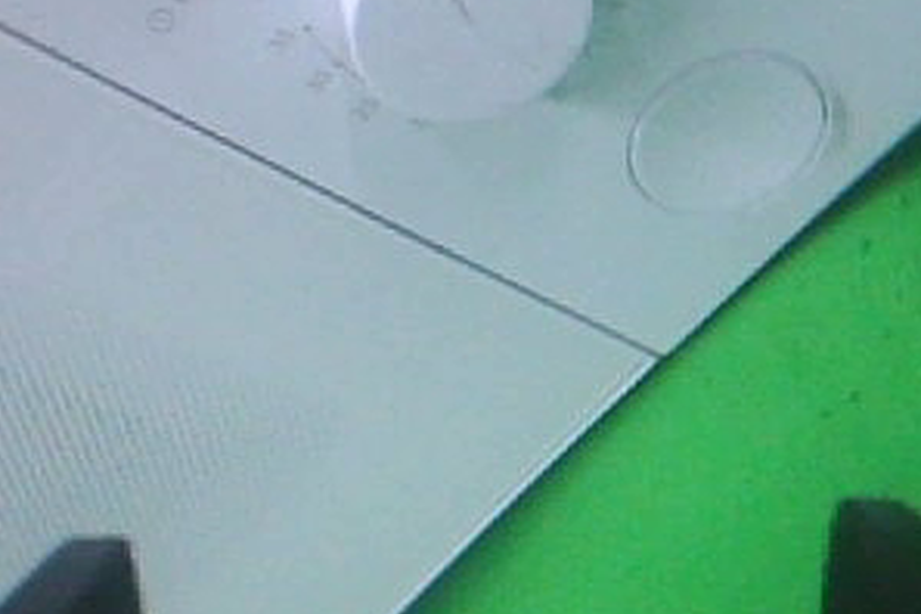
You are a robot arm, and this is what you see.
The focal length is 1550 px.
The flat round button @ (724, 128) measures 3 centimeters across.
